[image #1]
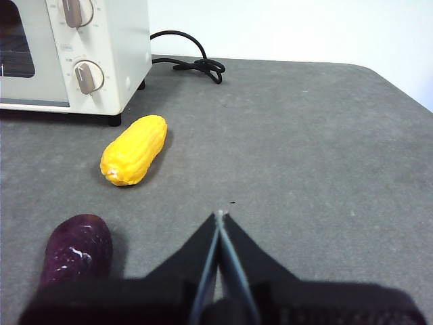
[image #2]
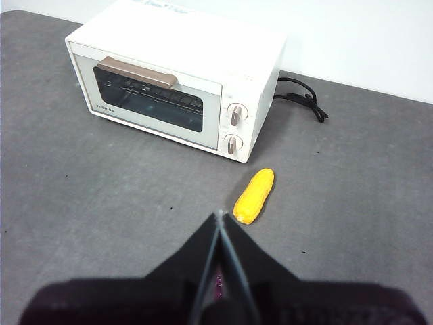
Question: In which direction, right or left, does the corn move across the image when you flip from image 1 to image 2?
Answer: right

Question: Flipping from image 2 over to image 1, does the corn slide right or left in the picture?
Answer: left

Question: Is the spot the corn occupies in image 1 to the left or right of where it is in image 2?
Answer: left

